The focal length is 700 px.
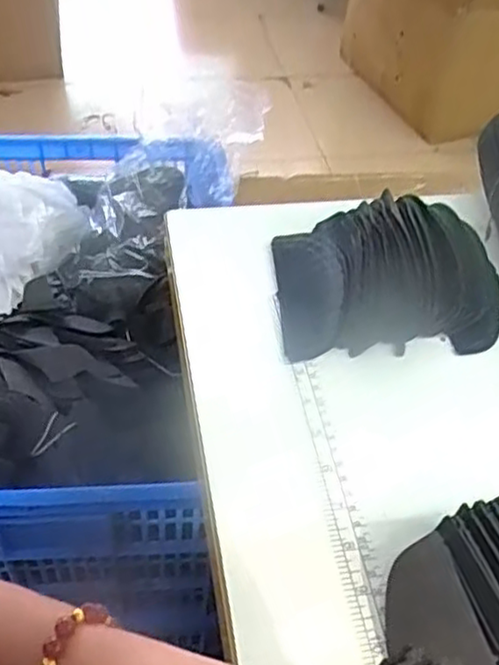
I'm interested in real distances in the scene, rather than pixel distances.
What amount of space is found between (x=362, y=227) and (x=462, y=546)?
24.6 centimetres

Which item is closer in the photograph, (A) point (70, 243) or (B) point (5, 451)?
(B) point (5, 451)

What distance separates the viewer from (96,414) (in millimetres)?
698

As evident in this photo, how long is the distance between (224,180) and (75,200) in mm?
215

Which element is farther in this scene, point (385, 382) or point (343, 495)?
point (385, 382)

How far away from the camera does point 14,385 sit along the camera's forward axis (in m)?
0.676

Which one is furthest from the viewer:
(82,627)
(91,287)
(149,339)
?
(91,287)

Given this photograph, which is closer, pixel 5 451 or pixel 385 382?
pixel 385 382

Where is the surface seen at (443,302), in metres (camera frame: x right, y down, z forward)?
(0.132, -0.020, 0.489)

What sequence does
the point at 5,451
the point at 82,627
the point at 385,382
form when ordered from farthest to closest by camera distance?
the point at 5,451 > the point at 385,382 > the point at 82,627

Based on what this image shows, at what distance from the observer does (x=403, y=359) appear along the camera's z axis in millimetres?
474

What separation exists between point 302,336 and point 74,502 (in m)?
0.276

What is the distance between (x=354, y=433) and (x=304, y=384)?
0.047 m

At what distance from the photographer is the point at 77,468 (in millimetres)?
677

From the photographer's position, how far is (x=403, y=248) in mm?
496

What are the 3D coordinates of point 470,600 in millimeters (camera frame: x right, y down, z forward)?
(105, 127, 328)

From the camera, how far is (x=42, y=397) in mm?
679

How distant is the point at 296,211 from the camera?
59.5 centimetres

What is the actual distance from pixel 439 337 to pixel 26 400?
1.285 feet

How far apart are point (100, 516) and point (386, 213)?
36.4cm

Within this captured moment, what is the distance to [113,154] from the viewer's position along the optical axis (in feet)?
3.355

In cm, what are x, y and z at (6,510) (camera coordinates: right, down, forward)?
(-21.4, 15.7, 59.4)

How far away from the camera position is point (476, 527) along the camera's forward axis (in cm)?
34.7
